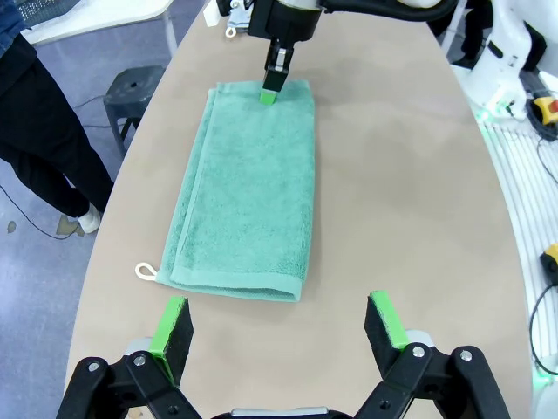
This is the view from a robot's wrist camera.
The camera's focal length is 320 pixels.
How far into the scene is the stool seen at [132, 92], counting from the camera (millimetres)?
roughly 1215 millimetres
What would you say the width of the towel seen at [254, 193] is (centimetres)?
roughly 18 centimetres
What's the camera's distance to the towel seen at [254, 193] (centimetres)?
roughly 41 centimetres
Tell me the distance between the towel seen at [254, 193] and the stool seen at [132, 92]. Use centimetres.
roughly 113 centimetres
